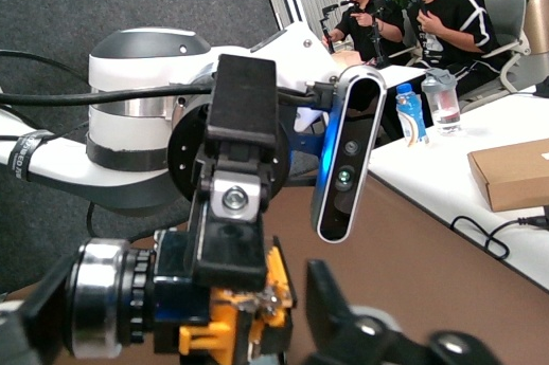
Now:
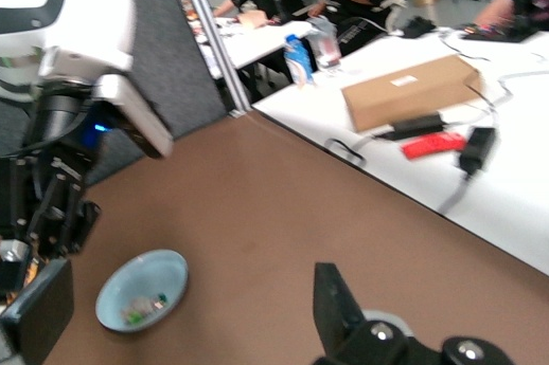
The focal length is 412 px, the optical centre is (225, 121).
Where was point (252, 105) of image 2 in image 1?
hidden
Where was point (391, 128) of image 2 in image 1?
[543, 213]
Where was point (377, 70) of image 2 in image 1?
[509, 133]
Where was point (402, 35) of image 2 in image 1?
[534, 92]
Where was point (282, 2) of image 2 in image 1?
[380, 44]
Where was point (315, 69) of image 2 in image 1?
[429, 124]
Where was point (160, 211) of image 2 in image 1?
hidden
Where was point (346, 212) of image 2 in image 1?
[492, 320]
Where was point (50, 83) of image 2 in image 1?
moved
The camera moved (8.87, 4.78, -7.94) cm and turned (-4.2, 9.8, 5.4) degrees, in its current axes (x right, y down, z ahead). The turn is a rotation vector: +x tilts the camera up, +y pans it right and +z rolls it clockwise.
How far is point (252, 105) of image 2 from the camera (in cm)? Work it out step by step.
Match in image 1: hidden, so can't triangulate
Depth by eye ≈ 145.0 cm
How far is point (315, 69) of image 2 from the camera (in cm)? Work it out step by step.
Match in image 1: (429, 124)
Lens distortion: small
Corrected for the turn = (429, 124) rotated by (4.2, -9.8, -5.4) degrees = (346, 80)
Shift in x = 346 − 315 = 31 px
Pixels from centre = 346 − 225 = 121 px
Depth = (focal length × move right − pixels from centre × move ahead) ÷ shift = (412 × 8.87 − 121 × (-7.94)) ÷ 31 = (3654.44 − (-960.74)) ÷ 31 = 4615.18 ÷ 31 = 148.9 cm
